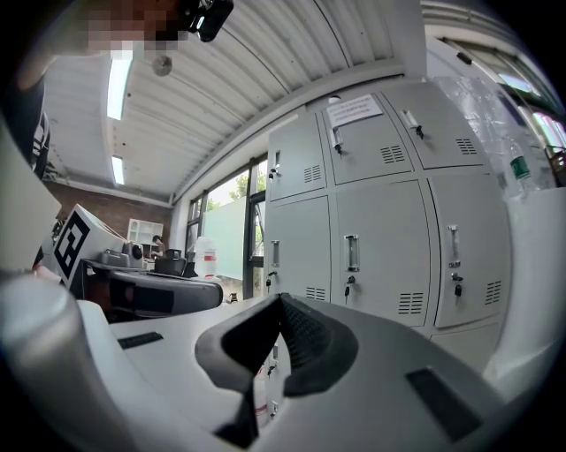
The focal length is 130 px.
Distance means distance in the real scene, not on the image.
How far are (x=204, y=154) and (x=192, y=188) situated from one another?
1049 mm

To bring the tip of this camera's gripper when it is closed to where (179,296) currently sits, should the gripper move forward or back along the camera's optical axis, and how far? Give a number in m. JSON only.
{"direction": "back", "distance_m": 0.019}

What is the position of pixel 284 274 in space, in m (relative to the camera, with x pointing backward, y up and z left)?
(-0.493, -0.182, -0.005)

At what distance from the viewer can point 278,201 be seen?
1.858ft

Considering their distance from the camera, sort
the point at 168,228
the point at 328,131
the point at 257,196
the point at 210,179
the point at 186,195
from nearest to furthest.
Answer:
the point at 328,131 < the point at 257,196 < the point at 210,179 < the point at 186,195 < the point at 168,228

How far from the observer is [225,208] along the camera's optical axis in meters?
2.235

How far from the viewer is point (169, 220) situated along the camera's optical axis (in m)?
3.374

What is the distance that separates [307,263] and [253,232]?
139.9 centimetres

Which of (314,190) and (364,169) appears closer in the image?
(364,169)

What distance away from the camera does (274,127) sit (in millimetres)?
1360

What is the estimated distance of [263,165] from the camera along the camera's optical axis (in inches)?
73.08

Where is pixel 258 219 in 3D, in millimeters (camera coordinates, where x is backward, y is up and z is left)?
(-1790, 111, 330)

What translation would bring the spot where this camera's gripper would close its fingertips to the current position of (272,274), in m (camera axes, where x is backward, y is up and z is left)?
(-0.397, -0.129, 0.033)

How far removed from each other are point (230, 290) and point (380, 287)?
6.731 ft

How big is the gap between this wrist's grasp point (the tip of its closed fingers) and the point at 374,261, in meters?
0.348

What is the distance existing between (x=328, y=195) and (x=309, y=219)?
0.347ft

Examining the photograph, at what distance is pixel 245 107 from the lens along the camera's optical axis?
4.280 ft

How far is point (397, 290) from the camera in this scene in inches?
10.85

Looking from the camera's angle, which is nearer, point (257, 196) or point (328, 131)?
point (328, 131)

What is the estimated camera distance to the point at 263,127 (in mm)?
1445

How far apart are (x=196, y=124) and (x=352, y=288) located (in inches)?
96.00

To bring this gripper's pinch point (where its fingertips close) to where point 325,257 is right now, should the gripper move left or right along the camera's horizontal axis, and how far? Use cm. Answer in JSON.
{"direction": "right", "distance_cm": 14.5}

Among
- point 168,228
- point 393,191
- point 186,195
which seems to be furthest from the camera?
point 168,228

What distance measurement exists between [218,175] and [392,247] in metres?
2.718

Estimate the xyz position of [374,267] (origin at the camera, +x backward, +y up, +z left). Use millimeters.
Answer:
(-325, -112, -258)

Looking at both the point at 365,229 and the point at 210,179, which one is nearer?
the point at 365,229

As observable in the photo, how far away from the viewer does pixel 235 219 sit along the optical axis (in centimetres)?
201.6
